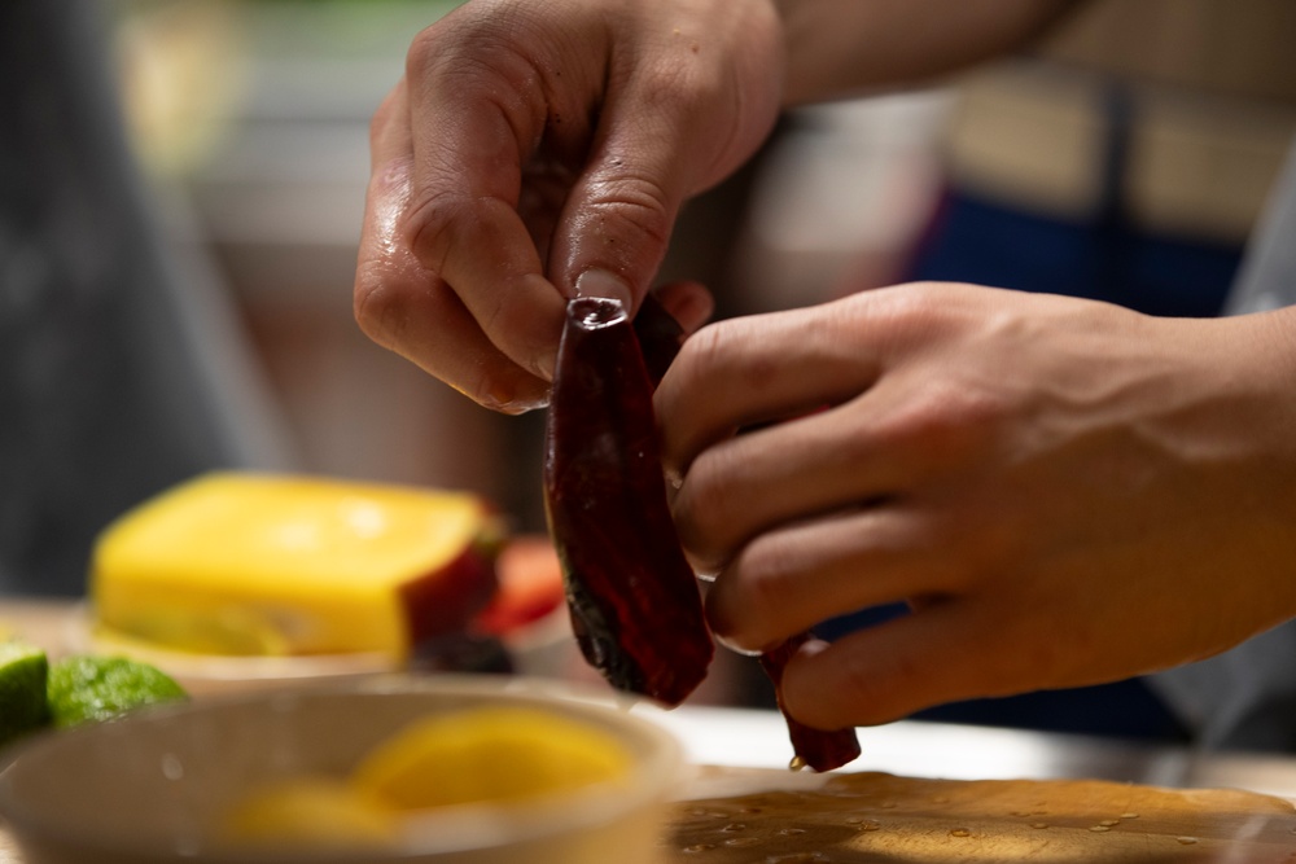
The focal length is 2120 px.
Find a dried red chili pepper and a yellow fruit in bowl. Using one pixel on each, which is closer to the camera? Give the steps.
Dried red chili pepper: pixel (775, 659), depth ≈ 46.8 cm
Yellow fruit in bowl: pixel (489, 759), depth ≈ 38.5 cm
Comparison: 38.5 < 46.8
Answer: yellow fruit in bowl
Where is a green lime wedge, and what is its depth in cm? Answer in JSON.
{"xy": [105, 688], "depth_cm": 49.7}
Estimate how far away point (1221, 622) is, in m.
0.434
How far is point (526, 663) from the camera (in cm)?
71.9
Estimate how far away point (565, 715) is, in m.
0.396
